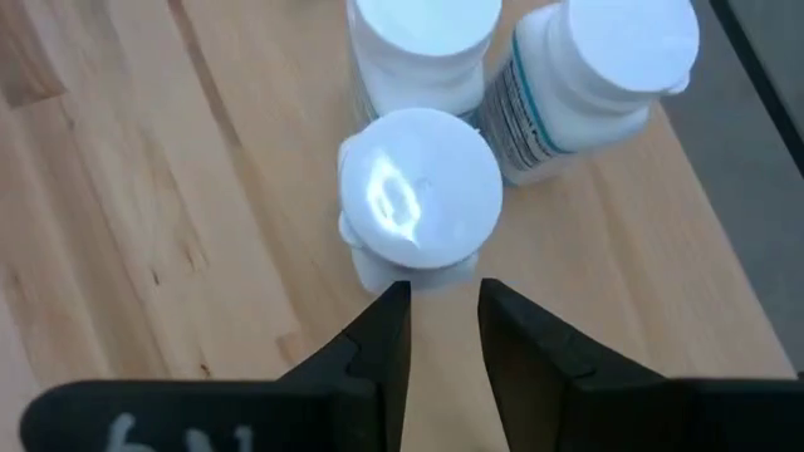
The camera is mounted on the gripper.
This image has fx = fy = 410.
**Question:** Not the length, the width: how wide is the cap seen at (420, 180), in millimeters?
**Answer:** 39 millimeters

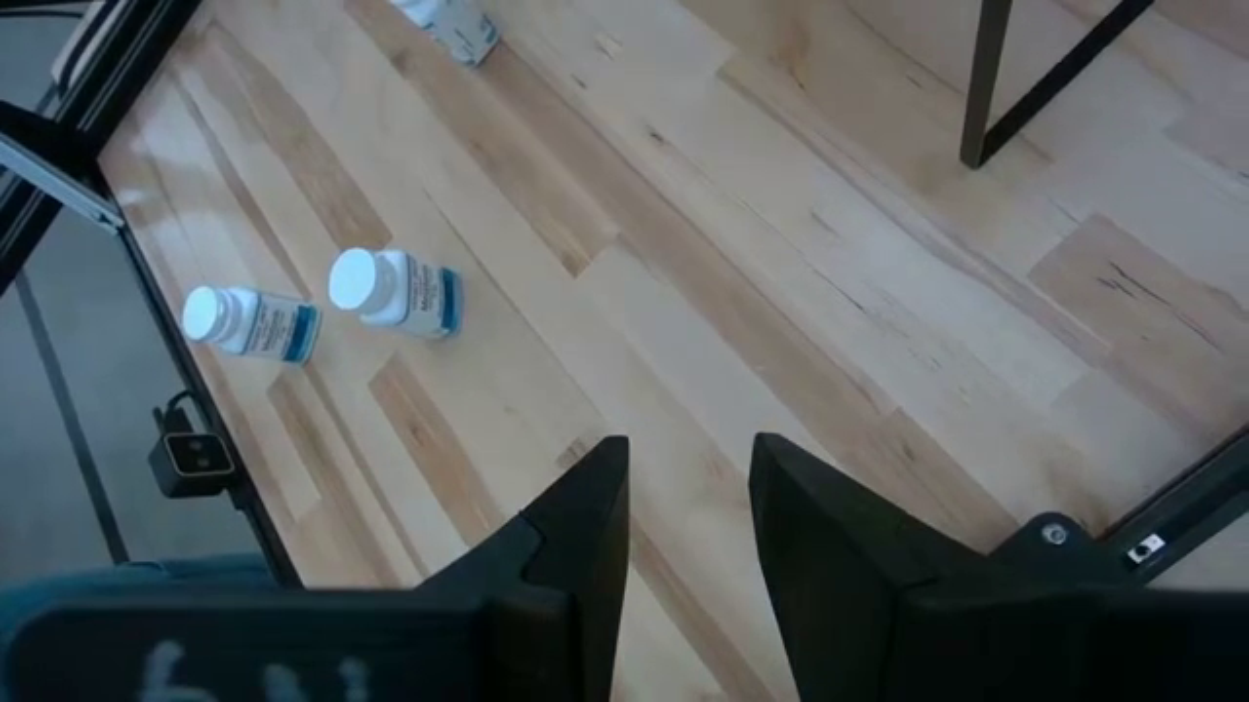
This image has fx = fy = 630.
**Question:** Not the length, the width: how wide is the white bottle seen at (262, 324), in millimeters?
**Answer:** 46 millimeters

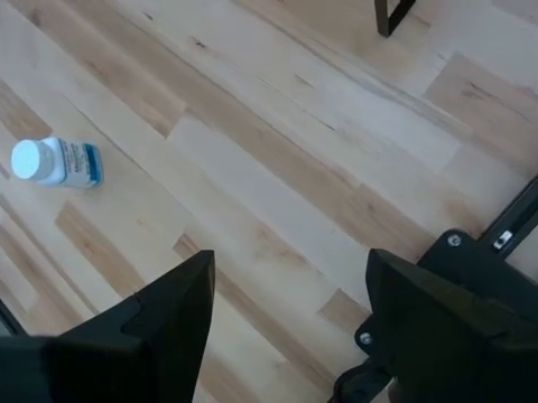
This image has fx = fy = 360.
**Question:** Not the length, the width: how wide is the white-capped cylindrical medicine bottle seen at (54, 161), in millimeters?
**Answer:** 48 millimeters

